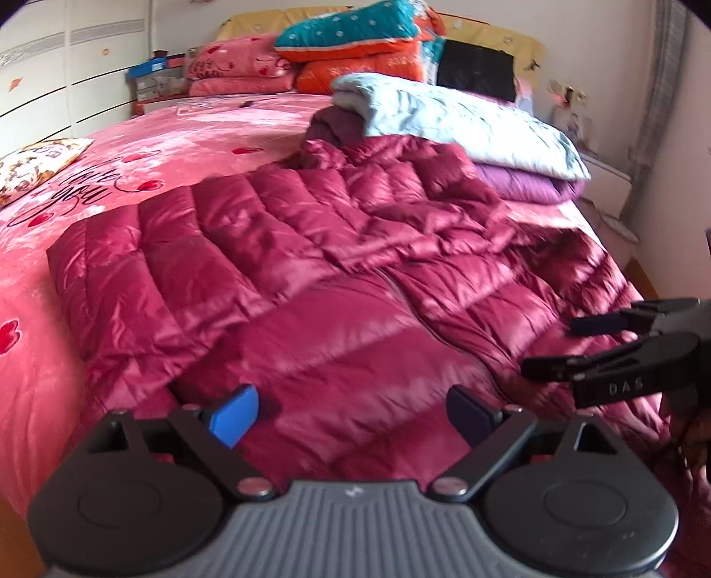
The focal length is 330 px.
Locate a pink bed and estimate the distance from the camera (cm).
x=186, y=129, 66.0 cm

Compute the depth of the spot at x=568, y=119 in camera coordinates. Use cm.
124.3

